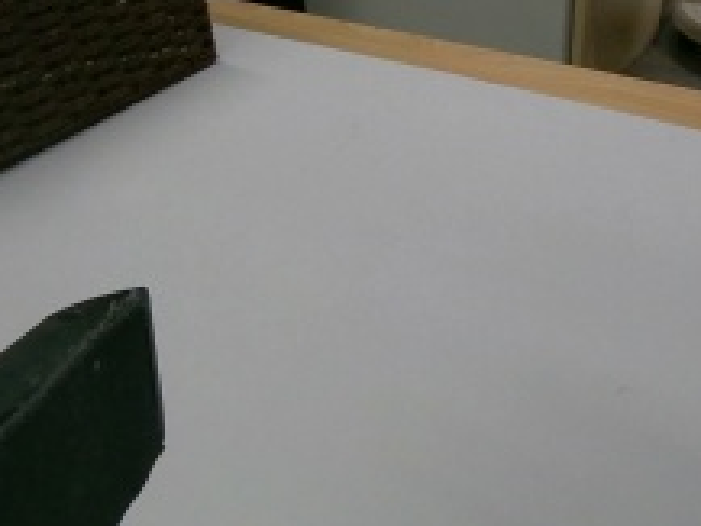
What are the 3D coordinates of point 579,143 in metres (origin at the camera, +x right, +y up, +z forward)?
(0.140, 0.073, 0.419)

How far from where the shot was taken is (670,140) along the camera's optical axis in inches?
16.17

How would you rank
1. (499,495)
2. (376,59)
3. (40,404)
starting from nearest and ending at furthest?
(40,404) → (499,495) → (376,59)

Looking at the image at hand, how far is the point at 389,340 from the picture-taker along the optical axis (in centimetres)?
31.0

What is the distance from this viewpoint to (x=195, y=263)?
1.215 ft

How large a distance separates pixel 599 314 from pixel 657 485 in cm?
8.8

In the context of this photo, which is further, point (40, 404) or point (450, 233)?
point (450, 233)

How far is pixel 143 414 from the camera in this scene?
9.1 centimetres

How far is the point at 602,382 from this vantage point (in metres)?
0.28

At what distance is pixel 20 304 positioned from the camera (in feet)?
1.18

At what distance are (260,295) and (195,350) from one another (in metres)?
0.04

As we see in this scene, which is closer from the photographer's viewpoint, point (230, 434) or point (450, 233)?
point (230, 434)

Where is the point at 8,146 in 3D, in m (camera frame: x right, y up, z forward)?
(-0.217, 0.074, 0.467)

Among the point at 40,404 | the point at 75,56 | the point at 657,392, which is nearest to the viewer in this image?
the point at 40,404

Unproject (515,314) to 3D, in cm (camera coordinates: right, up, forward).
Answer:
(7.5, -2.3, 31.2)

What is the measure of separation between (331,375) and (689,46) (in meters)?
1.94

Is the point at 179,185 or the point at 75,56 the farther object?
the point at 75,56

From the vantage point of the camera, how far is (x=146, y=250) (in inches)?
15.19

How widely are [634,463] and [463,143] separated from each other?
24.2 centimetres

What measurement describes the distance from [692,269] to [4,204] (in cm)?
38.9

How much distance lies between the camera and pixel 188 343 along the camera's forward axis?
32.4 centimetres

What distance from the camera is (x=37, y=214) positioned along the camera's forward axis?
427 millimetres

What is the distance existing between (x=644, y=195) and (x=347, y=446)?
0.22 metres
